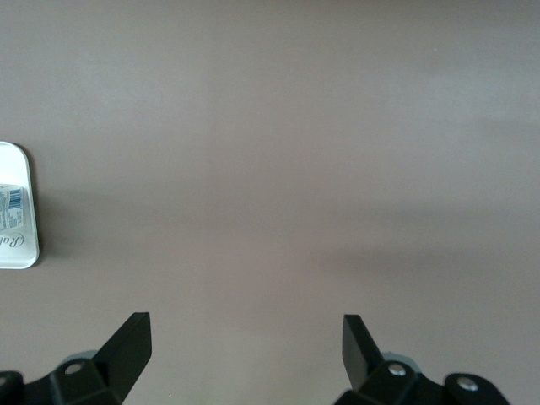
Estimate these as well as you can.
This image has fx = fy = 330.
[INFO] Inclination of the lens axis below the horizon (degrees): 78 deg
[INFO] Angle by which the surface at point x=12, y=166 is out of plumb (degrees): 86 deg
